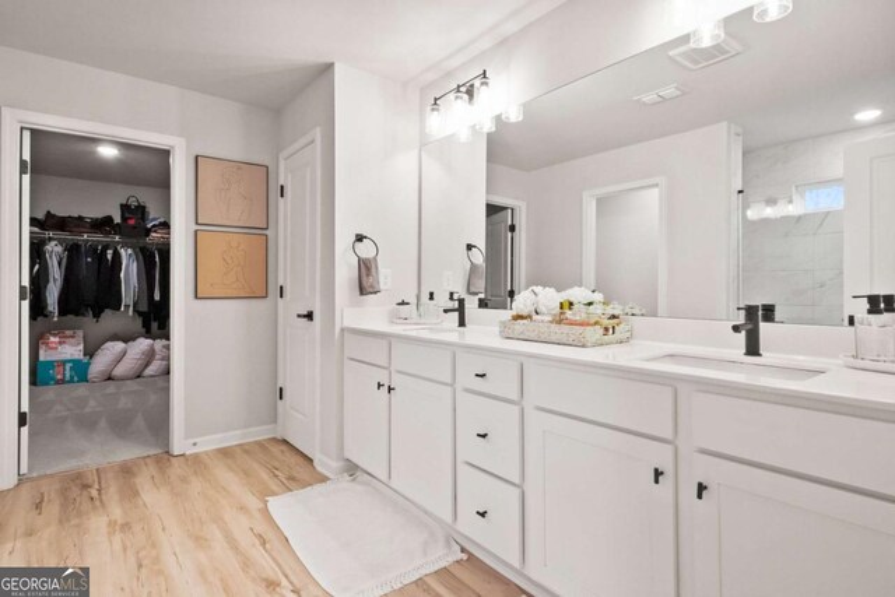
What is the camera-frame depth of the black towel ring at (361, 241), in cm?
278.7
